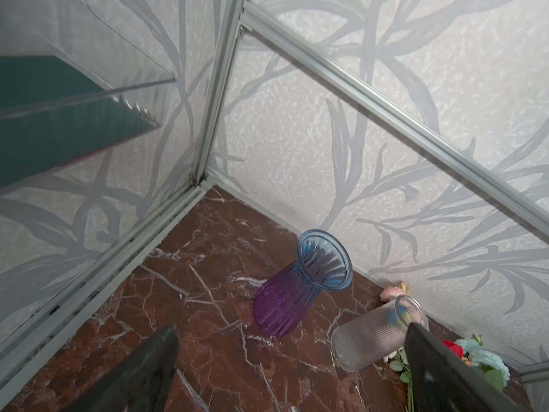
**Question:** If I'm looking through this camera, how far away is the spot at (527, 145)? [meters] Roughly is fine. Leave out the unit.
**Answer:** 0.41

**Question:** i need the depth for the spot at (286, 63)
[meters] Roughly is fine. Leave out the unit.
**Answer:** 0.47

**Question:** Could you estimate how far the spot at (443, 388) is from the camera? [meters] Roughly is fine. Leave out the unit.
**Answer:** 0.07

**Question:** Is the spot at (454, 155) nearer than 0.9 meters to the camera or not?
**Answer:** yes

